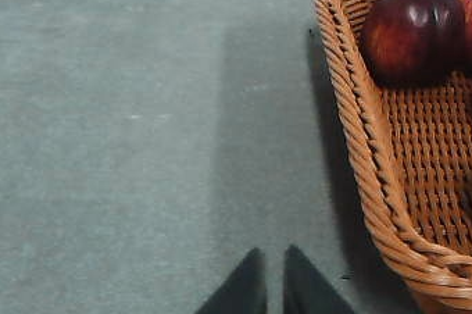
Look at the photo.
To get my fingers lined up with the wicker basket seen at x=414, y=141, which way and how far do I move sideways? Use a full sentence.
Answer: The horizontal offset in the image from the tool tip to the wicker basket seen at x=414, y=141 is 7.5 cm right.
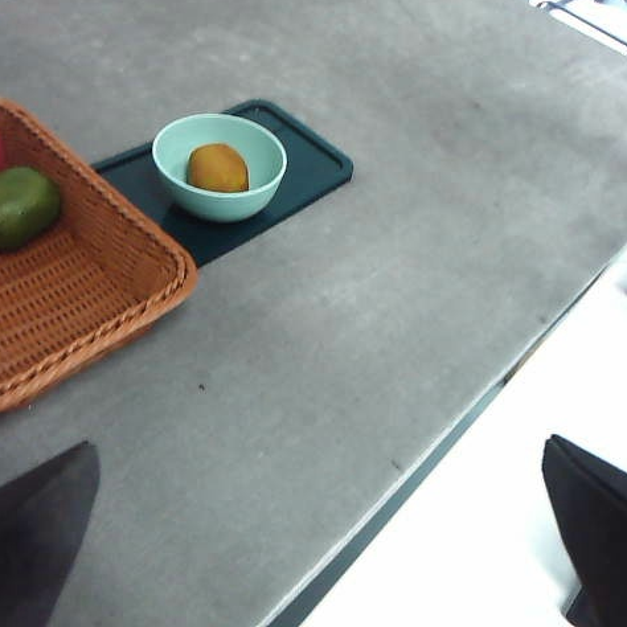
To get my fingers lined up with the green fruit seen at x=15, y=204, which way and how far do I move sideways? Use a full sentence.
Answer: The horizontal offset in the image from the tool tip to the green fruit seen at x=15, y=204 is 24.1 cm left.
